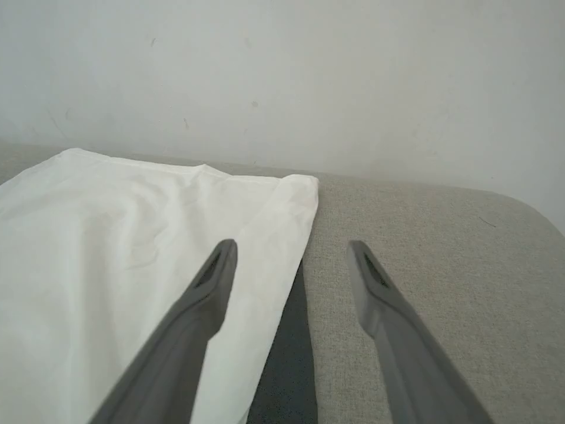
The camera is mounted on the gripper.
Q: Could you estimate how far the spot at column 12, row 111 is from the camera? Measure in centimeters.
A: That's 55.4 cm.
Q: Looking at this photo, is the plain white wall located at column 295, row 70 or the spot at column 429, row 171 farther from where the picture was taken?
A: Probably the spot at column 429, row 171.
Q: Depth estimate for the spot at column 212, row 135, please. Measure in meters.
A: It's 0.532 m away.
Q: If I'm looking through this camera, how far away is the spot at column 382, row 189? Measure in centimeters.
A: Depth: 38.4 cm.
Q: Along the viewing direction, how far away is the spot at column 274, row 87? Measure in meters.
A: Estimated at 0.458 m.
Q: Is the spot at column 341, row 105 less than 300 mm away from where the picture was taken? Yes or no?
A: No.
